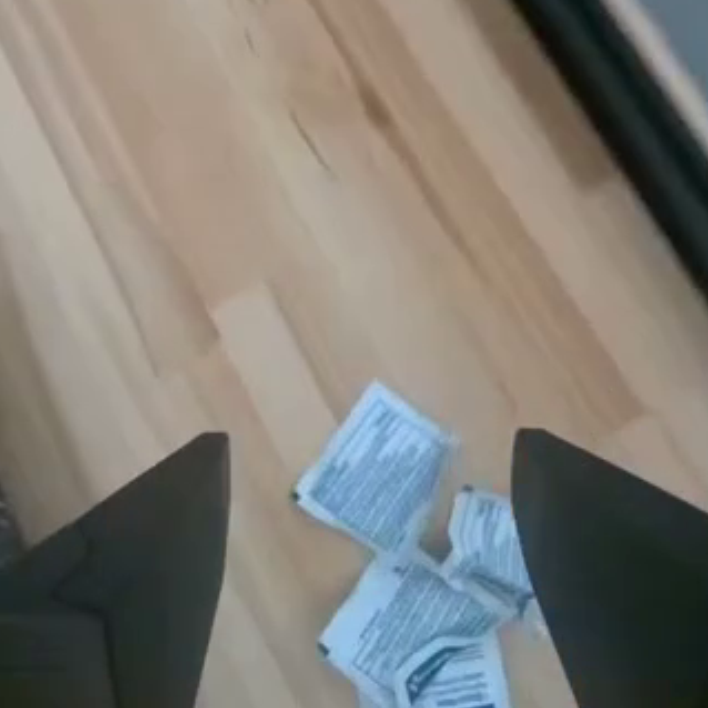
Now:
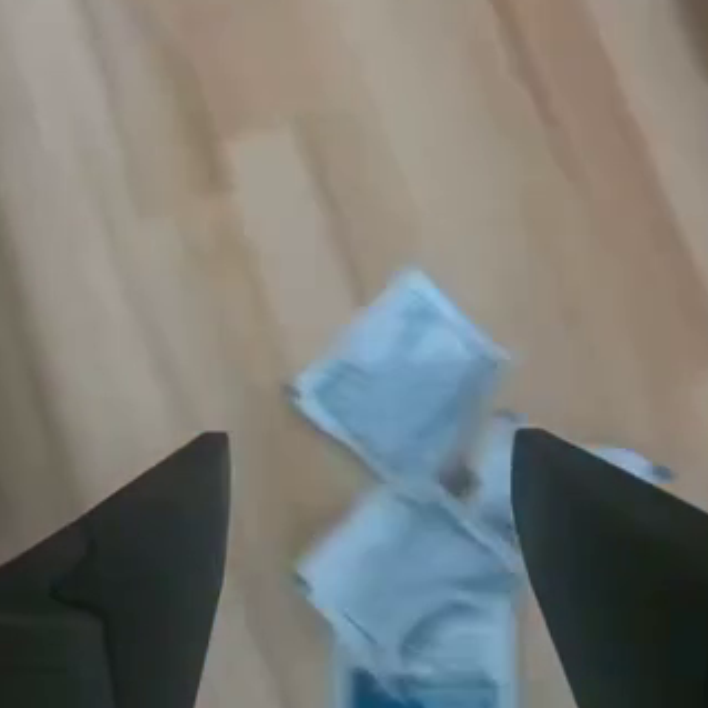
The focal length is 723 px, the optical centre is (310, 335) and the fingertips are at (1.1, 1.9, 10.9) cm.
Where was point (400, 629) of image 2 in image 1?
[405, 674]
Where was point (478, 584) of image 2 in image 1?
[466, 628]
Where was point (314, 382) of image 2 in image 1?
[310, 485]
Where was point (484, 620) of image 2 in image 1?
[476, 657]
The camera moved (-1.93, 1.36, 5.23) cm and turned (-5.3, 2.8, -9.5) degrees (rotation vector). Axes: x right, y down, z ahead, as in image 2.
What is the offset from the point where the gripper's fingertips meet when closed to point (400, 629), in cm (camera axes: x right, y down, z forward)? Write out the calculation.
In image 1: (405, 674)
Lens distortion: small
Without the rotation = (405, 674) rotated by (5.3, -2.8, 9.5) degrees = (317, 602)
Disparity in x = 317 - 400 = -83 px
Pixels from centre = 317 - 310 = 7 px
Depth = (focal length · move right - pixels from centre · move ahead) / disparity = (723 · (-1.93) - 7 · 5.23) / (-83) = (-1395.39 - 36.61) / (-83) = -1432 / (-83) = 17.3 cm
Right of the camera = (x - centre x) · depth / focal length = (400 - 310) · 17.3 / 723 = 2.2 cm
Down from the camera = (y - centre y) · depth / focal length = (629 - 335) · 17.3 / 723 = 7.0 cm
Offset = (right, down, depth) - fingertips = (2.2, 7.0, 17.3) - (1.1, 1.9, 10.9) = (1.1, 5.1, 6.4) cm
Would the fingertips close on that exact spot? no
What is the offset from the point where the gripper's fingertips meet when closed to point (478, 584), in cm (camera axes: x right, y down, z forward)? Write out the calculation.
In image 1: (466, 628)
Lens distortion: small
Without the rotation = (466, 628) rotated by (5.3, -2.8, 9.5) degrees = (382, 569)
Disparity in x = 382 - 478 = -96 px
Pixels from centre = 382 - 310 = 72 px
Depth = (focal length · move right - pixels from centre · move ahead) / disparity = (723 · (-1.93) - 72 · 5.23) / (-96) = (-1395.39 - 376.56) / (-96) = -1771.95 / (-96) = 18.5 cm
Right of the camera = (x - centre x) · depth / focal length = (478 - 310) · 18.5 / 723 = 4.3 cm
Down from the camera = (y - centre y) · depth / focal length = (584 - 335) · 18.5 / 723 = 6.4 cm
Offset = (right, down, depth) - fingertips = (4.3, 6.4, 18.5) - (1.1, 1.9, 10.9) = (3.2, 4.5, 7.6) cm
Would the fingertips close on that exact spot? no
